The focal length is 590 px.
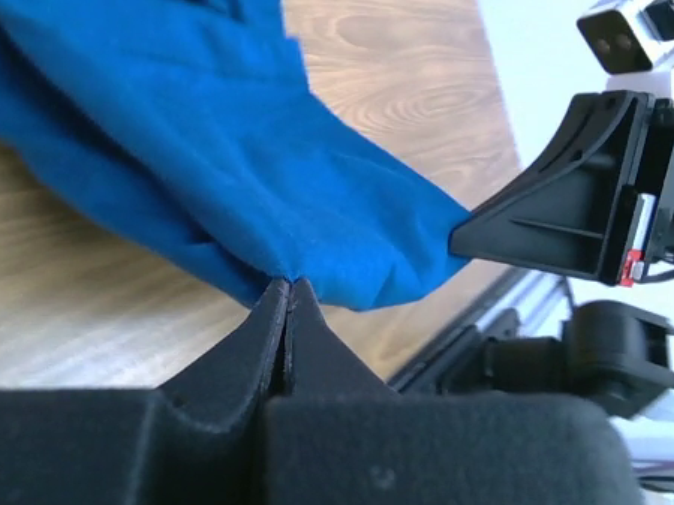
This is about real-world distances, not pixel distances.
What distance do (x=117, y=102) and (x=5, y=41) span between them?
53 mm

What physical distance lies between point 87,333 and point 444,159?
1.326ft

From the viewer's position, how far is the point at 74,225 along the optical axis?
0.806 ft

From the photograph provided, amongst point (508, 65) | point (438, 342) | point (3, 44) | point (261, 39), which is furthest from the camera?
point (508, 65)

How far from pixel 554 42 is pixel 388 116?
36.3cm

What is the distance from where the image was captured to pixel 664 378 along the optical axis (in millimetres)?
445

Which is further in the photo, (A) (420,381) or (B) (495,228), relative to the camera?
(A) (420,381)

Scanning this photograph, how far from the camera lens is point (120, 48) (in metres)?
0.25

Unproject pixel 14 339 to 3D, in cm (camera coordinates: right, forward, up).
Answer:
(-12.3, 21.9, -3.3)

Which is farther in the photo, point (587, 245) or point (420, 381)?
point (420, 381)

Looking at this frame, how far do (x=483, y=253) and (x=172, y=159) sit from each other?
0.18m

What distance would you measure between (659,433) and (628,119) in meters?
0.58

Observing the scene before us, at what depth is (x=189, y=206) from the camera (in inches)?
8.25

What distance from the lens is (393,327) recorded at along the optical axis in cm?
44.4

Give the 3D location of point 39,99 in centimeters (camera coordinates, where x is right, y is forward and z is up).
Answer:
(-11.2, 21.3, 5.8)

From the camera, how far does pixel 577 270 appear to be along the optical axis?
0.32 meters

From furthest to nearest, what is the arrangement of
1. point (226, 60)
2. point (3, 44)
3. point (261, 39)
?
point (261, 39) > point (226, 60) > point (3, 44)

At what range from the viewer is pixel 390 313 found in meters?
0.44

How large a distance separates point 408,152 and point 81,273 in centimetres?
32.7

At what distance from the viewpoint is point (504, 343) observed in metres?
0.53

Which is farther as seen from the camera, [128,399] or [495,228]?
[495,228]

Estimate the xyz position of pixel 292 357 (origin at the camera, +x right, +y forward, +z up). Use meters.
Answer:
(-0.007, 0.092, -0.016)

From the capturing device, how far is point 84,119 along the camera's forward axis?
0.22 metres
